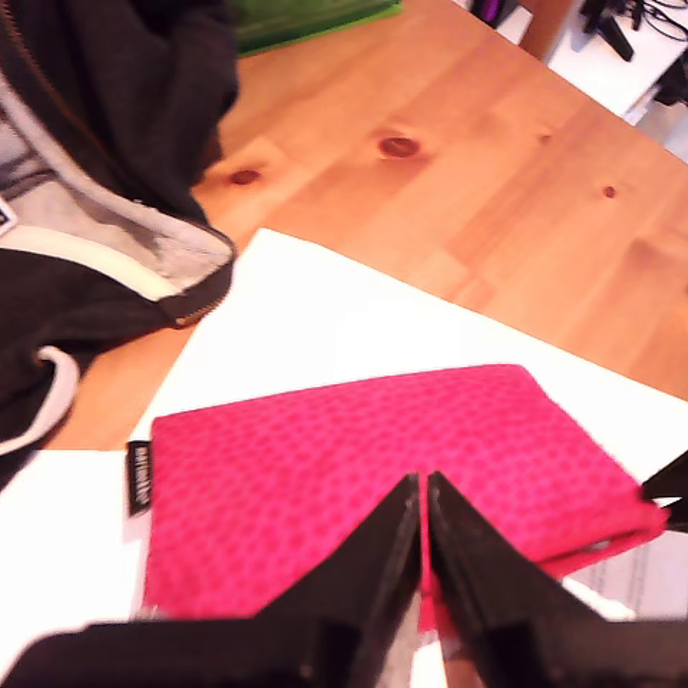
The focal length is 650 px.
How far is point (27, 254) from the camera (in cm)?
34.4
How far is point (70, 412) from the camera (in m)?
0.324
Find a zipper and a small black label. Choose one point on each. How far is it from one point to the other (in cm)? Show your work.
Zipper: pixel (595, 546), depth ~ 25.4 cm
Small black label: pixel (138, 476), depth ~ 30.5 cm
Difference across the image ~ 20.0 cm
Depth difference = 30.5 - 25.4 = 5.1 cm
Total distance = sqrt(difference across the image**2 + depth difference**2) = sqrt(20.0**2 + 5.1**2) = 20.6 cm
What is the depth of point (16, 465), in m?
0.304
